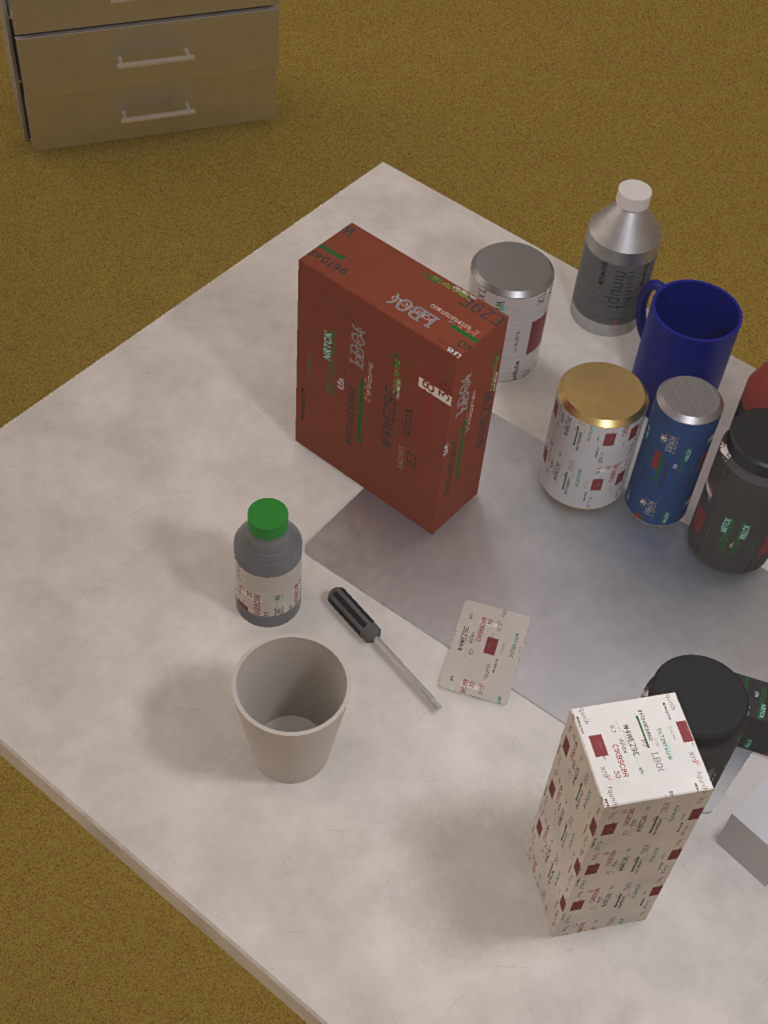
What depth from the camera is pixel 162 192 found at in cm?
285.4

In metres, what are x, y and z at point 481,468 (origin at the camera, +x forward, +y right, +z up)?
(1.142, 0.082, 0.036)

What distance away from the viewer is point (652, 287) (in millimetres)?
1228

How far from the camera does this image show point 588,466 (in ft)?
3.667

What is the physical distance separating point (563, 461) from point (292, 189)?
1.903m

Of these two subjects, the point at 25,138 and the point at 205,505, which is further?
the point at 25,138

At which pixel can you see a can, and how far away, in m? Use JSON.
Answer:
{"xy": [517, 295], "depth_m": 1.175}

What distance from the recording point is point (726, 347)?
3.847 ft

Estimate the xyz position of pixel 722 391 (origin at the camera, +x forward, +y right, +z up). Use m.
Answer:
(1.269, 0.314, 0.112)

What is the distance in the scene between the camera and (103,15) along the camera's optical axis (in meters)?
2.690

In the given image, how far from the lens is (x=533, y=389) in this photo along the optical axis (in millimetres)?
1256

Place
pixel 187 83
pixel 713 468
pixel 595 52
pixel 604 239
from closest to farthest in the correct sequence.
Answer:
pixel 713 468
pixel 604 239
pixel 187 83
pixel 595 52

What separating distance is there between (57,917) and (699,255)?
5.983ft

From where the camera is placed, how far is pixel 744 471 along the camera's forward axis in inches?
41.03

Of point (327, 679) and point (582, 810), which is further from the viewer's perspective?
point (327, 679)

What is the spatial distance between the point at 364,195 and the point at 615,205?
0.303 metres

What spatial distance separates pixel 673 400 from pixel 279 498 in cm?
33.5

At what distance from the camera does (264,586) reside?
3.376ft
